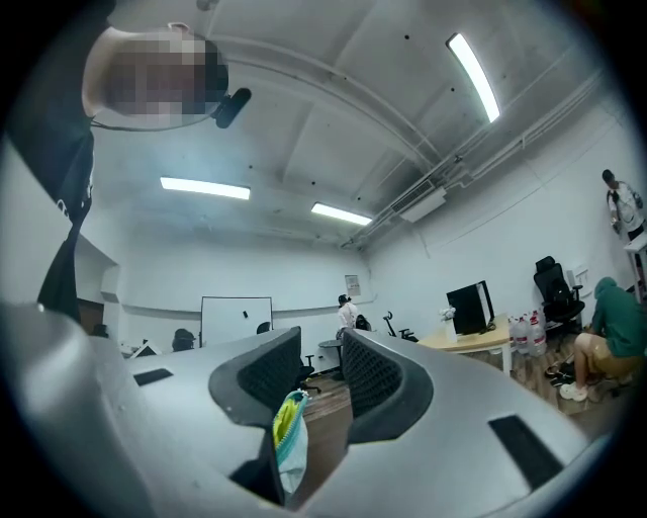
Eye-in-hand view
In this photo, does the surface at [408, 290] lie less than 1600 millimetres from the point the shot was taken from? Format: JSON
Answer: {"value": false}
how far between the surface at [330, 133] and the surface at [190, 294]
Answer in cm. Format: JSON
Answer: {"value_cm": 359.6}
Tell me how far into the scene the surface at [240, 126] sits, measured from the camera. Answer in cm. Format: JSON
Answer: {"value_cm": 155.0}
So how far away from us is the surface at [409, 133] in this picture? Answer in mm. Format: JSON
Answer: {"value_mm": 1891}
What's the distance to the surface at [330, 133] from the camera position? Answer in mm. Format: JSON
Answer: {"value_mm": 1878}
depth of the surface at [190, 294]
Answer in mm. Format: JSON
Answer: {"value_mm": 2249}
